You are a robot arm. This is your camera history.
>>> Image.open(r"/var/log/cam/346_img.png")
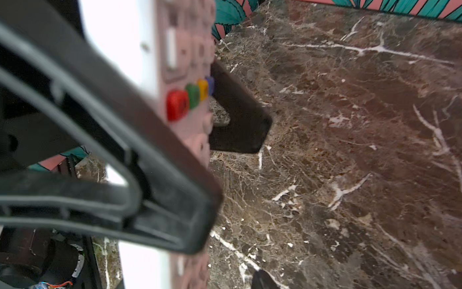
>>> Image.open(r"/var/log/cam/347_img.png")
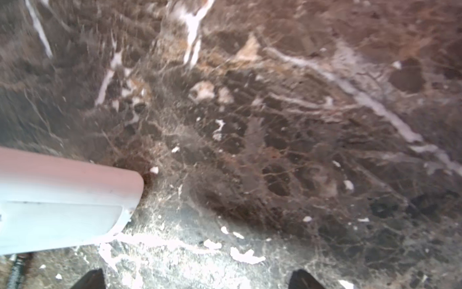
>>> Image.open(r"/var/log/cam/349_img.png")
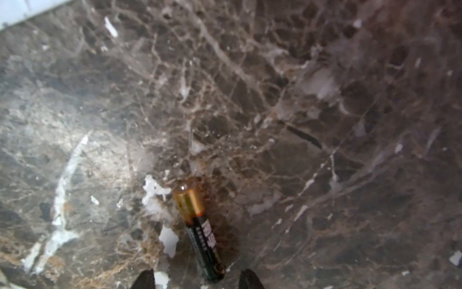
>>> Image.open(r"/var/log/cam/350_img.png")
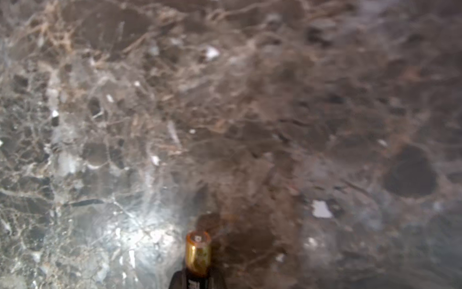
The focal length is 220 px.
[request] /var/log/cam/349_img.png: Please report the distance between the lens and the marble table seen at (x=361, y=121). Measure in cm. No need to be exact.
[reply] 10 cm.
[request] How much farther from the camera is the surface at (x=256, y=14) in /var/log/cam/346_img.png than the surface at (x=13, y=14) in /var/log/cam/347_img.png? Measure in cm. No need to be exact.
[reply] 50 cm.
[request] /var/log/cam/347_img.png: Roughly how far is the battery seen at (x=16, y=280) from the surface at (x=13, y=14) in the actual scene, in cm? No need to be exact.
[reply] 20 cm.
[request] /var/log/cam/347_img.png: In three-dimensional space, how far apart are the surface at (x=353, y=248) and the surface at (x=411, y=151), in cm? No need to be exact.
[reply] 6 cm.
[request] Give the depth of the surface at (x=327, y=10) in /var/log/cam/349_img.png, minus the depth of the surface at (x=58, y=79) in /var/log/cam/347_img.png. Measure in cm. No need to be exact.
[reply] -7 cm.
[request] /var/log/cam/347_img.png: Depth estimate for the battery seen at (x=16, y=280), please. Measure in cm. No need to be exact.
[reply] 15 cm.
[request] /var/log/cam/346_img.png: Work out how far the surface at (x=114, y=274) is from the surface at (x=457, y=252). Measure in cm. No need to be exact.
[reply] 45 cm.
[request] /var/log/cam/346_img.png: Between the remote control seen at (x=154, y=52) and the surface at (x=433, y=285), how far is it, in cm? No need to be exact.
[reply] 34 cm.
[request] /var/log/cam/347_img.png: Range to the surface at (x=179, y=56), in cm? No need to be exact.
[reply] 15 cm.
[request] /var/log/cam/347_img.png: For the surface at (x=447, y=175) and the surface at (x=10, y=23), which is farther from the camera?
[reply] The surface at (x=10, y=23).
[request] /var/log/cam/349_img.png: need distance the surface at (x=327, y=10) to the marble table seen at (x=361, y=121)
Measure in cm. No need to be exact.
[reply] 4 cm.
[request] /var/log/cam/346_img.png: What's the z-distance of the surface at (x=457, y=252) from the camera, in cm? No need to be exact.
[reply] 27 cm.
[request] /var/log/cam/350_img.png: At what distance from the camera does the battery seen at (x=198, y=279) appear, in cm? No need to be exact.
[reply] 8 cm.
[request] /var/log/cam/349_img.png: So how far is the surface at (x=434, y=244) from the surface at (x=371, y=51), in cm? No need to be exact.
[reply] 9 cm.
